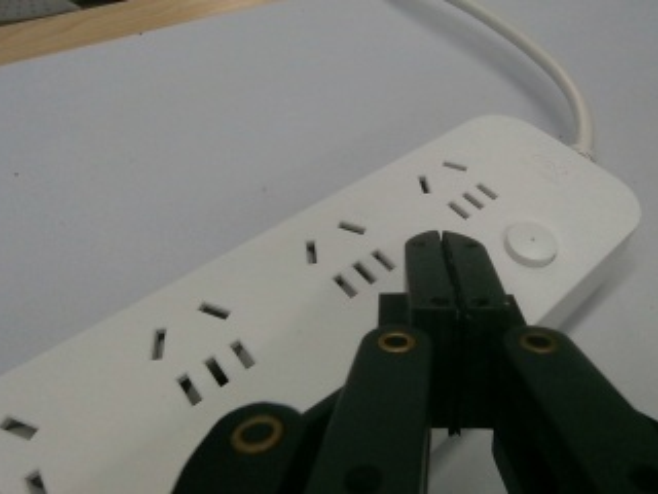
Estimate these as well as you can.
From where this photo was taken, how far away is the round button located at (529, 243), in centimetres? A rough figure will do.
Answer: 12 cm
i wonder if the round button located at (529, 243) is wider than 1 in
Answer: no
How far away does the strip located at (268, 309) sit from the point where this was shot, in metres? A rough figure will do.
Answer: 0.11 m
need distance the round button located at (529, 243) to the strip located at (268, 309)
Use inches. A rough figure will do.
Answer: 3 in
